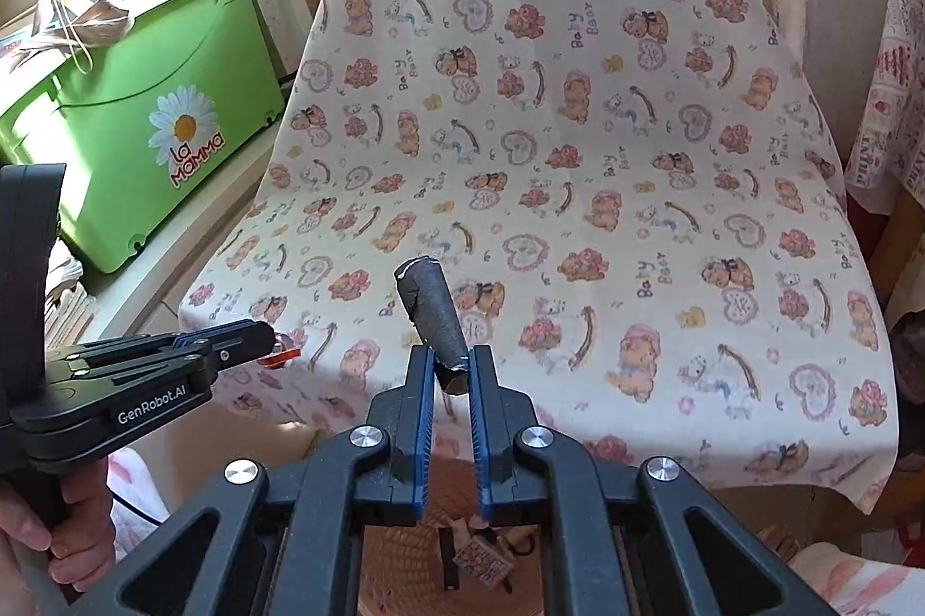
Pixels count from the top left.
Question: Would 'it's to the left of the wrapper seen at 285,354' be a correct hint for locating the dark grey rolled paper tube seen at 434,318 in this photo?
Answer: no

Question: If the wrapper seen at 285,354 were shoved straight away from the dark grey rolled paper tube seen at 434,318, which way would it slide in the camera's view, right or left?
Answer: left

Question: Judging sizes from this photo as if everything were the same distance away, would you underestimate or overestimate the size of the wrapper seen at 285,354 relative to the dark grey rolled paper tube seen at 434,318?
Answer: underestimate

